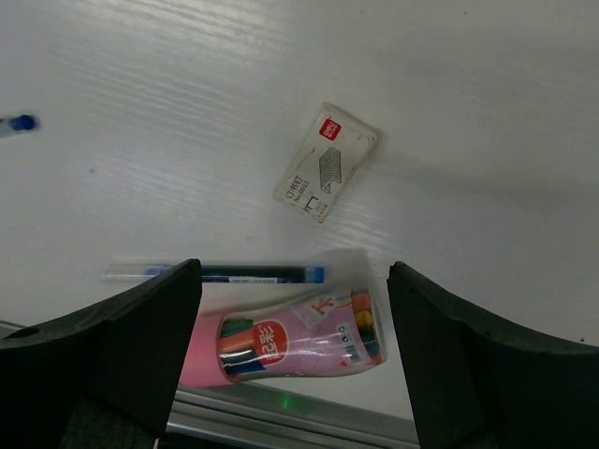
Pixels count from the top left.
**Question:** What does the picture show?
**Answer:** Two dark gripper fingers are over a pink and clear container of colourful items, with a pen and a small white rectangular item lying nearby.

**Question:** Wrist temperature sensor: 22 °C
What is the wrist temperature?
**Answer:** The wrist temperature is 22 °C.

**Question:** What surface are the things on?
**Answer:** A plain whitish surface

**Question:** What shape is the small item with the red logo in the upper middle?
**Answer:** A flat rectangle

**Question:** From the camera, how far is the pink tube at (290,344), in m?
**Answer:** 0.202 m

